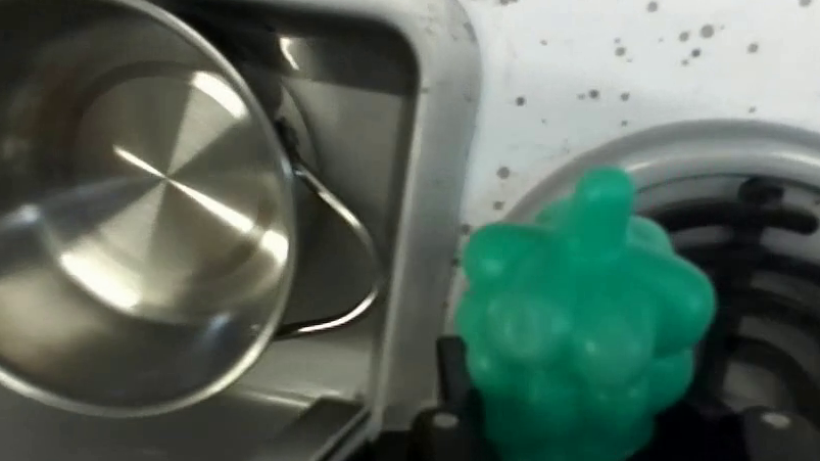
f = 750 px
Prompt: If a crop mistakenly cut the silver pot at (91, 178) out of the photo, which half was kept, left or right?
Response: right

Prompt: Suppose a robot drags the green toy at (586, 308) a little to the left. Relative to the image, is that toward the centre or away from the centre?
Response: toward the centre

